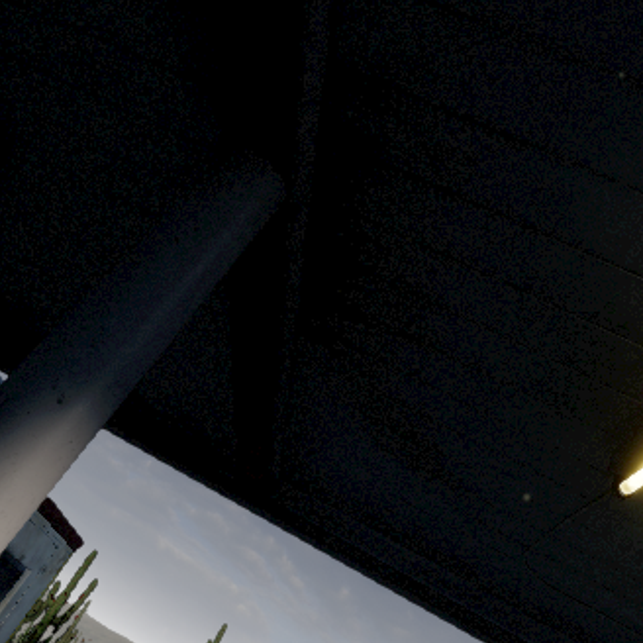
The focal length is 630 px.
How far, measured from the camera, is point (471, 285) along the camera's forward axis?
252cm

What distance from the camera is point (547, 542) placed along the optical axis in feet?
13.2

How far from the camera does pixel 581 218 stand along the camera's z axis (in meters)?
2.00

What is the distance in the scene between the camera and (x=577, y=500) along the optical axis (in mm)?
3463

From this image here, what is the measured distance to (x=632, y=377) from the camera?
2.48 metres

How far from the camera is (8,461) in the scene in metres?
1.62

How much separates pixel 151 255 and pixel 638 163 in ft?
4.86

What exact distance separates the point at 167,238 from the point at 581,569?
3515 millimetres

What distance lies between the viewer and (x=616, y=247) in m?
2.02

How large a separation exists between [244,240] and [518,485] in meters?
2.37

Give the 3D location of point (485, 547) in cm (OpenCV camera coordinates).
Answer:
(117, 155, 460)

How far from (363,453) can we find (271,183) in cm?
260

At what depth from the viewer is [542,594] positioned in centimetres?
477

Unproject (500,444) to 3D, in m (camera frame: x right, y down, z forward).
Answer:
(0.96, 0.62, 3.39)

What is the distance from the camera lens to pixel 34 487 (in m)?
1.66

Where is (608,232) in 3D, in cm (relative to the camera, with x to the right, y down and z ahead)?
(95, -30, 199)
